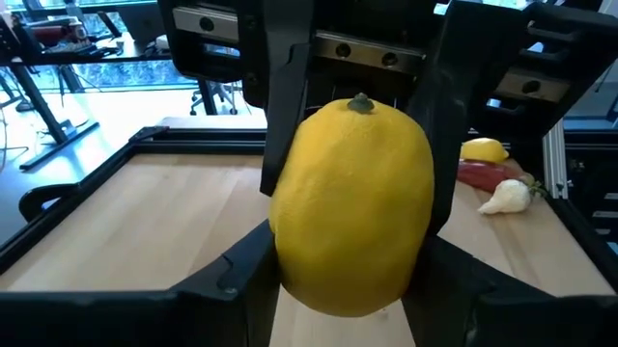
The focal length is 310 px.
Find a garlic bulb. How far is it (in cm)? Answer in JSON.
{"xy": [512, 198], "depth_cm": 41.6}
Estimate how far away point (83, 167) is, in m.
2.457
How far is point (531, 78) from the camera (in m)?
0.126
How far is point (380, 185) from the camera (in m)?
0.073
